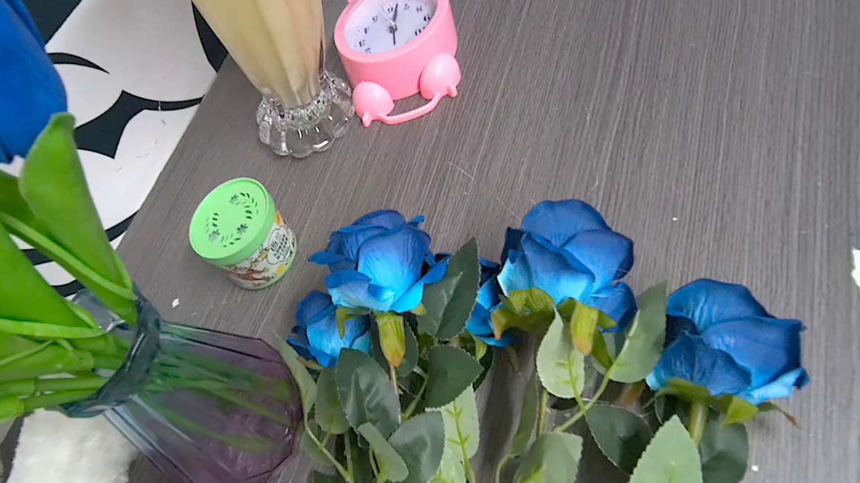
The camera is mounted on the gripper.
To find the green-lidded jar in a copy of this photo rotated 180 degrees, should you look on the right or left?
=> right
If every pixel's x were replaced by width minus x, which side would the green-lidded jar land on, left or right?
=> right
Suppose a leash fixed at the camera lets a toy go as far as the green-lidded jar at most. Could the toy get to the vase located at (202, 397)?
=> yes
Does a rightward nudge carry the vase away from the centre or toward the centre of the image?
=> toward the centre
Considering only the vase and the green-lidded jar, is the green-lidded jar in the foreground or the background?
=> the background
